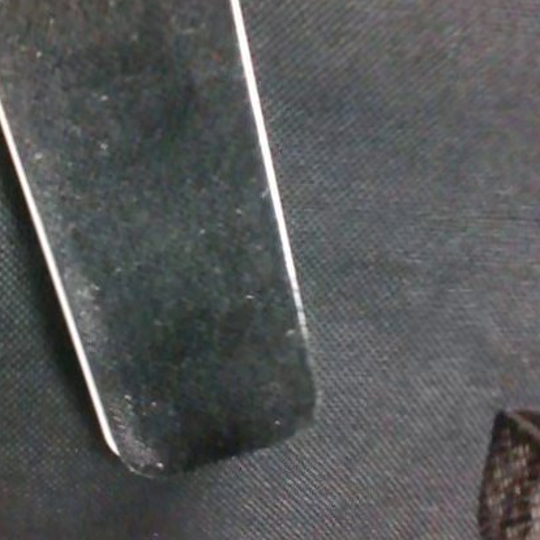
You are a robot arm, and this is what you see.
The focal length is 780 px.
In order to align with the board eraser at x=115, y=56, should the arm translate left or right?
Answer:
left
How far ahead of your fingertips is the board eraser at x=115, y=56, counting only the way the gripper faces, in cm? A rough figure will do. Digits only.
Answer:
7
